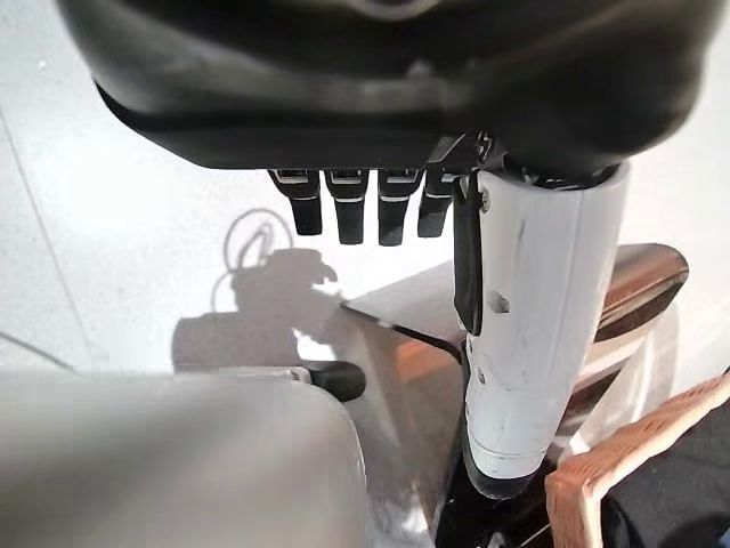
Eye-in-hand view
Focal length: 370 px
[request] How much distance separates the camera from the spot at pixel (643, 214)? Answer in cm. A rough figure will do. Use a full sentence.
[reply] From where the picture was taken, the spot at pixel (643, 214) is about 76 cm away.
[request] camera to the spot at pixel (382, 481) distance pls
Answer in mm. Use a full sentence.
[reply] The depth of the spot at pixel (382, 481) is 585 mm.
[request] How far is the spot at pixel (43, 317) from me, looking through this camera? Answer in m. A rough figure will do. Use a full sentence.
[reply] The spot at pixel (43, 317) sits 0.50 m from the camera.
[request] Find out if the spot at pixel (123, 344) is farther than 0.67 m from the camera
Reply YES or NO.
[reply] NO.
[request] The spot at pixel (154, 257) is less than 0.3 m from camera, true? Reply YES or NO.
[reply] NO.
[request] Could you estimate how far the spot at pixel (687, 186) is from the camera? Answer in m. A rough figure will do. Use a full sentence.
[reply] The distance between the lens and the spot at pixel (687, 186) is 0.80 m.
